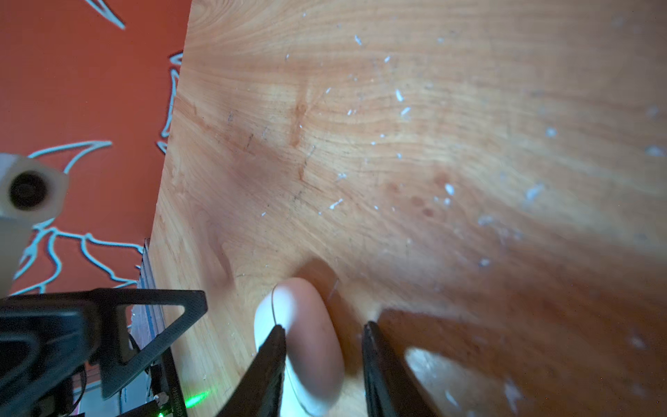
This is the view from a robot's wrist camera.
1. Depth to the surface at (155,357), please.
15.7 cm
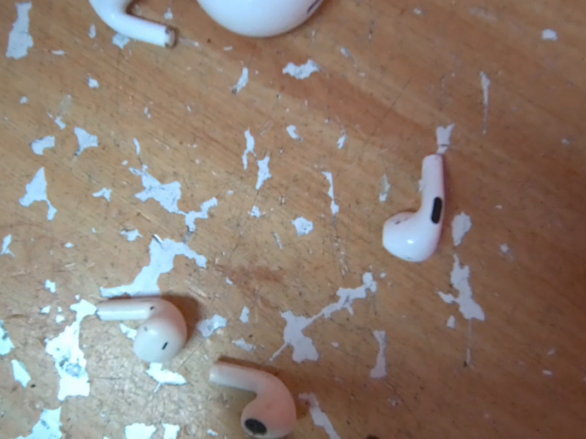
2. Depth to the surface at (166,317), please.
11.1 cm
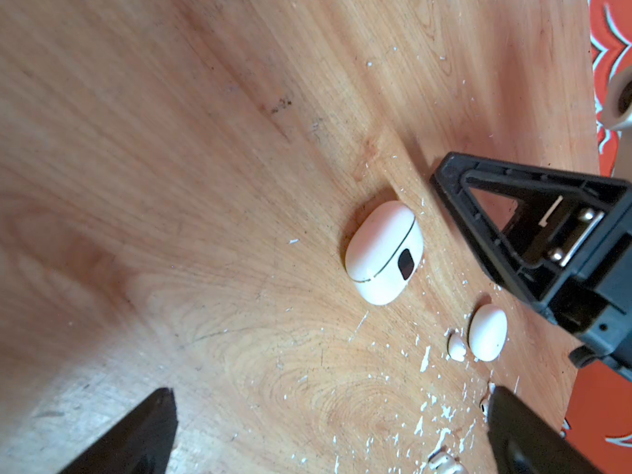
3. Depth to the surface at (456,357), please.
27.7 cm
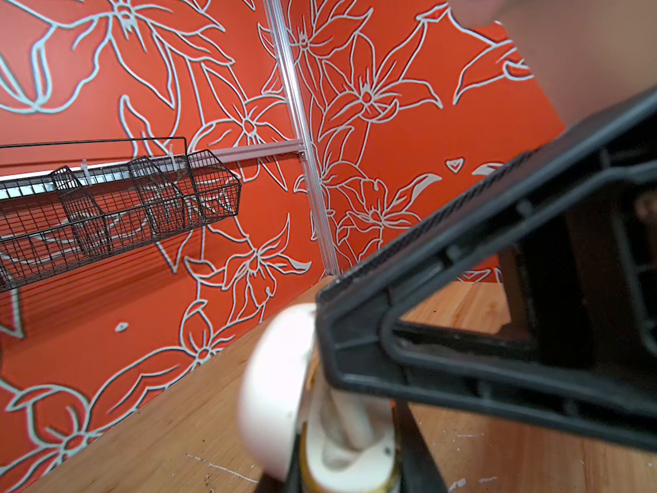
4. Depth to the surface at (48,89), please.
51.2 cm
